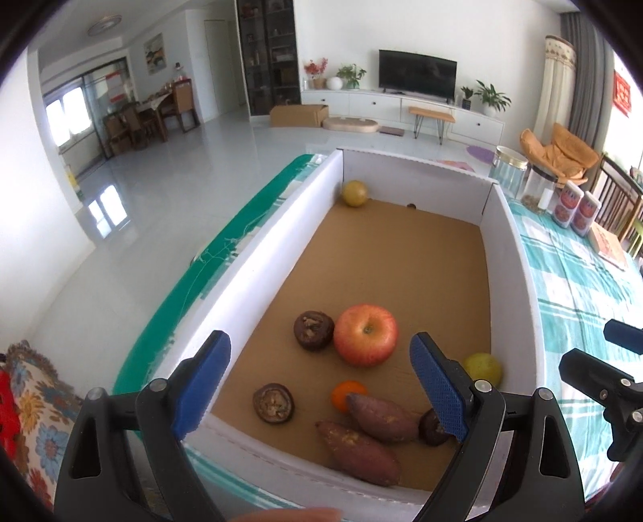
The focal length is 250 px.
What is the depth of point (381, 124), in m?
2.401
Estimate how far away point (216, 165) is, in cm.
205.7
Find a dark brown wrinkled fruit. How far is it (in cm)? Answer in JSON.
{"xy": [430, 430], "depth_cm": 17.7}
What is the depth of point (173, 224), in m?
1.506
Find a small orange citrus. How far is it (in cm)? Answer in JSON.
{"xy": [342, 392], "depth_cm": 21.2}
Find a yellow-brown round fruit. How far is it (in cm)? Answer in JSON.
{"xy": [355, 194], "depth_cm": 42.6}
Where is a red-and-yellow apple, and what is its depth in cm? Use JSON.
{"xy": [366, 340], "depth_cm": 22.5}
